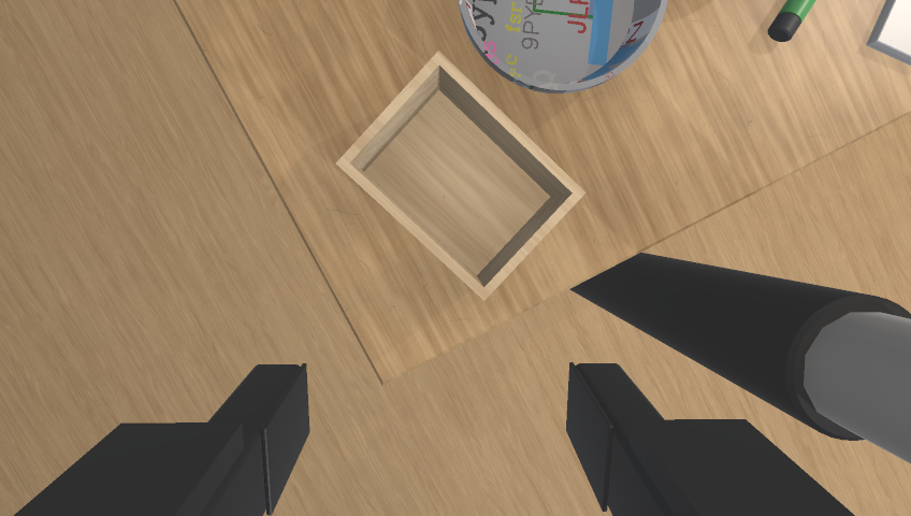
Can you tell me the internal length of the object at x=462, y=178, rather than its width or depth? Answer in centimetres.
9

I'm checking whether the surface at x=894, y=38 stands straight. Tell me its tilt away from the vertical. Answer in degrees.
90

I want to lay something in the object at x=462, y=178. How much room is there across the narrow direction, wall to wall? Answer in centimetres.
6

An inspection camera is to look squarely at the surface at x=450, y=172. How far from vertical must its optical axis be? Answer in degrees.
0

